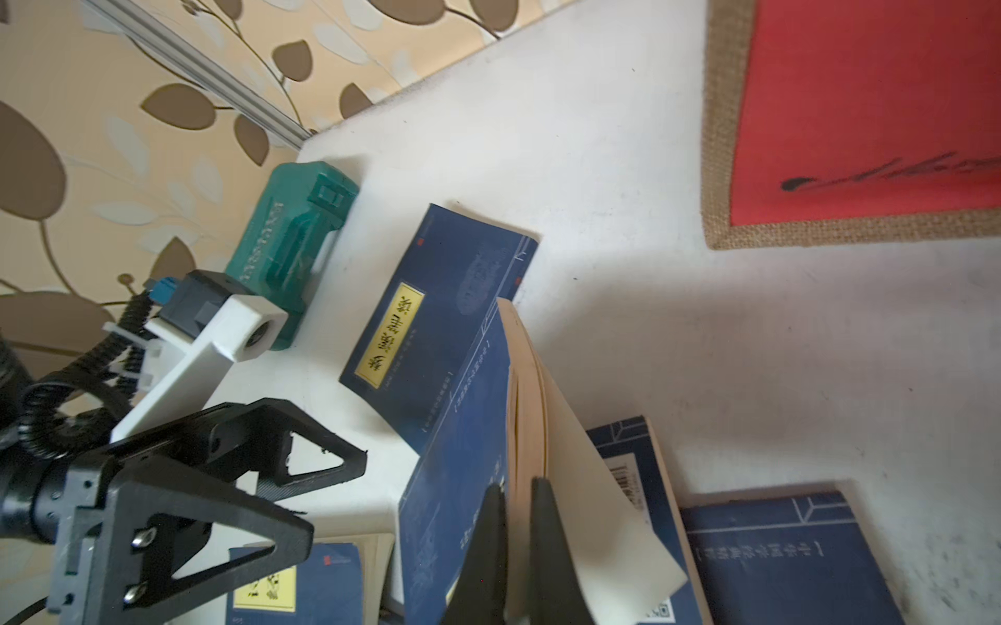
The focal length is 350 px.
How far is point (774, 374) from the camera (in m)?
0.179
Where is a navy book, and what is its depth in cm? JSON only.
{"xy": [464, 263], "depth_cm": 31.8}
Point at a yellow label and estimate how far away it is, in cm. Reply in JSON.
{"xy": [387, 339], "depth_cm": 33.7}
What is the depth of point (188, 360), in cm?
20.5
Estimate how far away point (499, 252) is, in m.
0.301
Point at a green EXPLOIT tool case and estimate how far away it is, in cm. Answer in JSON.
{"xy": [304, 204], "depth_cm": 46.7}
